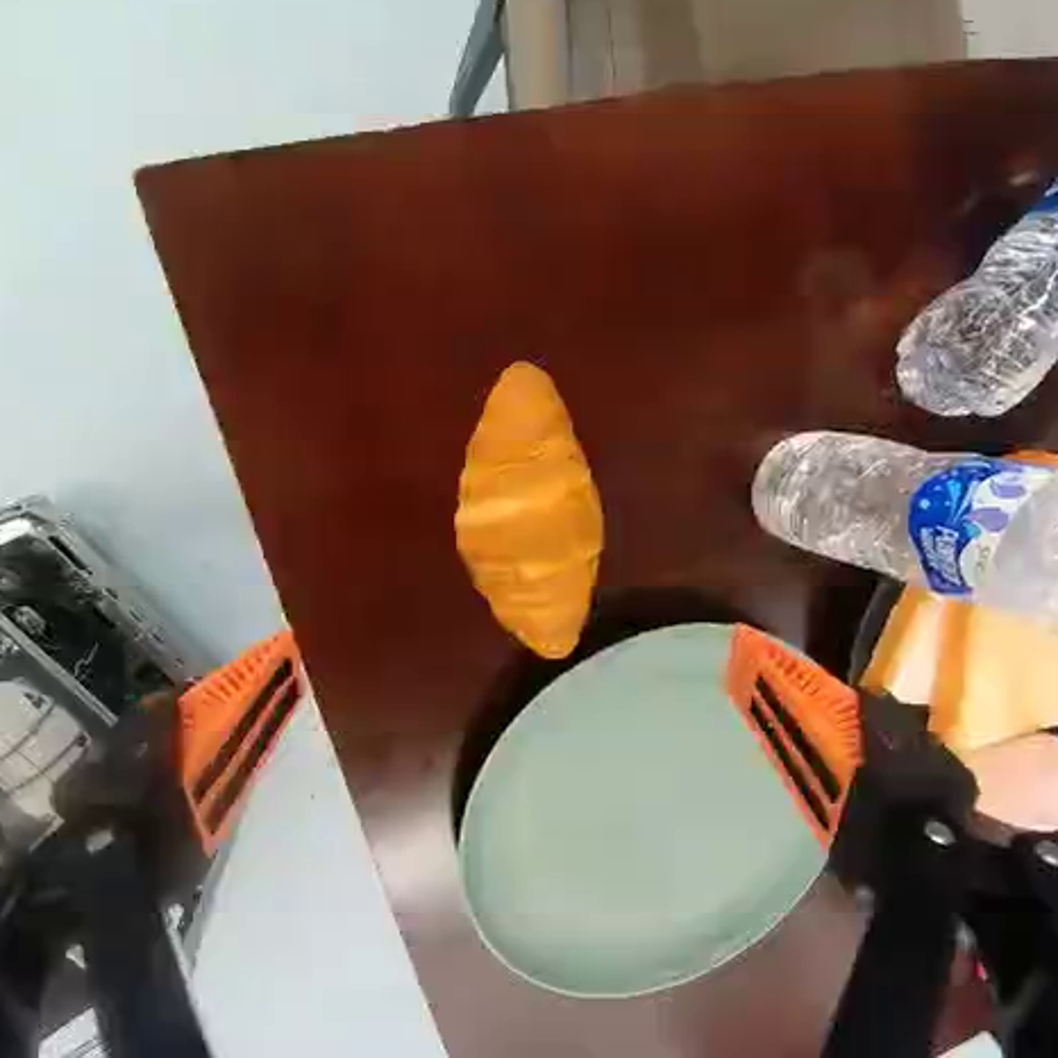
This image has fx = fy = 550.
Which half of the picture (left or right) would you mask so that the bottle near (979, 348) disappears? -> Right.
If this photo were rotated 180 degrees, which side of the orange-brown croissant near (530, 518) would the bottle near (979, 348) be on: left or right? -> Left.
